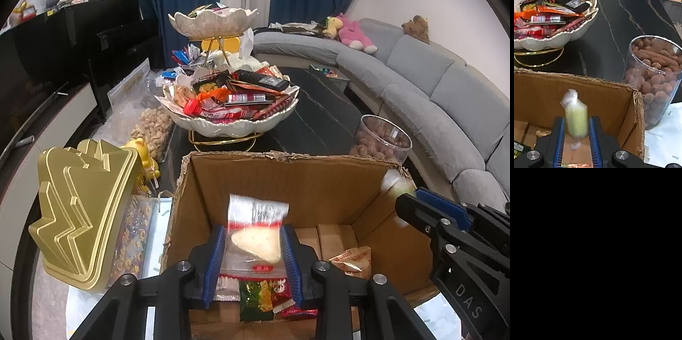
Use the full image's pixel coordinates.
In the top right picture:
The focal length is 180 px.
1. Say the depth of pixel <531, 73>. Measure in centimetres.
Around 19.0 cm.
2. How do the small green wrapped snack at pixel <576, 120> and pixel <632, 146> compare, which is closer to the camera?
The small green wrapped snack at pixel <576, 120> is the nearer one.
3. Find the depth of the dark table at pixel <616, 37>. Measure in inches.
The camera is 20.3 in from the dark table at pixel <616, 37>.
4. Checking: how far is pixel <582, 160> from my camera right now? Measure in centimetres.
Pixel <582, 160> sits about 26.1 cm away.
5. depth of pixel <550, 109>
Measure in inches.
It's roughly 9.5 in from the lens.
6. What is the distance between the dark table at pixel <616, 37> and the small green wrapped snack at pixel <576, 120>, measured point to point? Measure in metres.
Roughly 0.434 m in a straight line.
